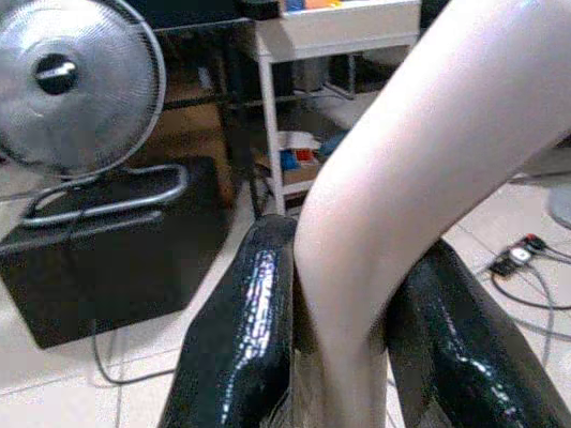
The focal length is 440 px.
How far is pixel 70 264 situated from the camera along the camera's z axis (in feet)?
3.214

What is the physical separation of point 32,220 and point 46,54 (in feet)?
1.210

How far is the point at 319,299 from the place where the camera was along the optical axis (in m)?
0.071

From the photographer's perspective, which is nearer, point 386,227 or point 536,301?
point 386,227

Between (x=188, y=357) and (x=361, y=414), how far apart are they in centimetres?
4.4

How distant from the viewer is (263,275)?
6.4cm

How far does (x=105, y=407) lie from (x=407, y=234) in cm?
102.0

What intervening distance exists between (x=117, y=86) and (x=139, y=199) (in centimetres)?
26.2

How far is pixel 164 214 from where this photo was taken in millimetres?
1015

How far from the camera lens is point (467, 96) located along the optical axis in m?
0.058

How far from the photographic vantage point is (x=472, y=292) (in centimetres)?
6.2

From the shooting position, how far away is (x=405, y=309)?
6.6cm

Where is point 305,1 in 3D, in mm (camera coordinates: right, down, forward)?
(57, -601, 1190)

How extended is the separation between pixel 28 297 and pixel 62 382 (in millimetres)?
201

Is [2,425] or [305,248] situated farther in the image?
[2,425]

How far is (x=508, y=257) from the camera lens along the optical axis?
1.131m

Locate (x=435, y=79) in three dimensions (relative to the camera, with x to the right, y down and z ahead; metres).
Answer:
(0.021, -0.019, 0.060)

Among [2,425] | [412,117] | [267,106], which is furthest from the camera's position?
[267,106]

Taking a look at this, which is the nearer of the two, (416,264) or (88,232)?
(416,264)

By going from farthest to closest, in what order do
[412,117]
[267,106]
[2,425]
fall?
[267,106] > [2,425] > [412,117]

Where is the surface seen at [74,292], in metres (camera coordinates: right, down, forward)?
(-0.485, 0.181, 1.015)

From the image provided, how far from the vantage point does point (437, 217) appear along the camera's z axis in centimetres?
6.3
